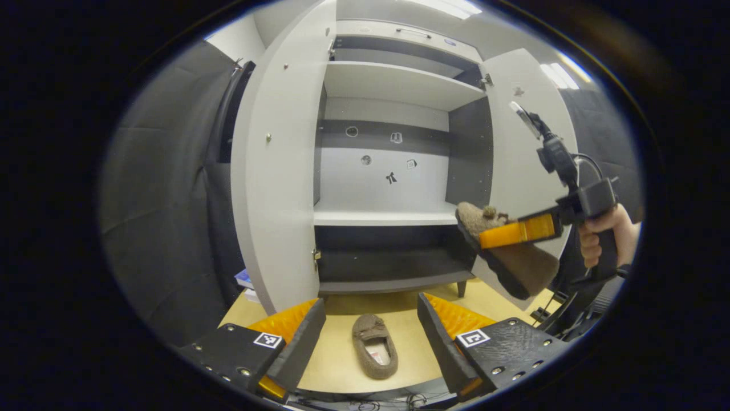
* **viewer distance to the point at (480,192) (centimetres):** 49.8
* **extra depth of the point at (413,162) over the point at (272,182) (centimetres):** 49.0
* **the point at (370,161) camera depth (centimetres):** 63.3
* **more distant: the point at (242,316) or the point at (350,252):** point at (350,252)
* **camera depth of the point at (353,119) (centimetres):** 58.8
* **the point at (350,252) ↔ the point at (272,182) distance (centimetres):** 52.3
